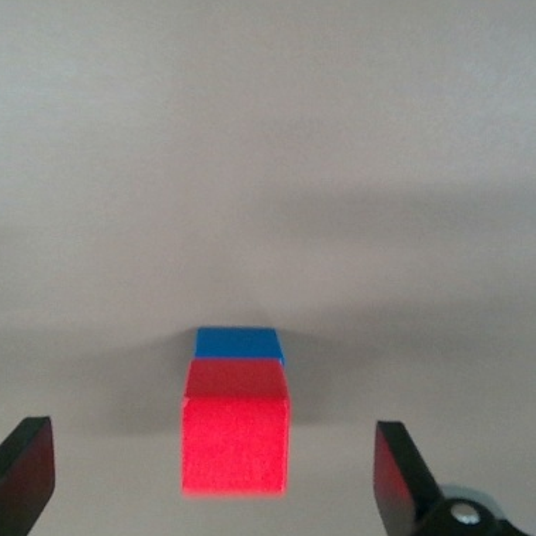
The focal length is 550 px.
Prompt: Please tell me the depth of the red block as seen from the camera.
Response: About 26.6 cm

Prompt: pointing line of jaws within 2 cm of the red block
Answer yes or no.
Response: No

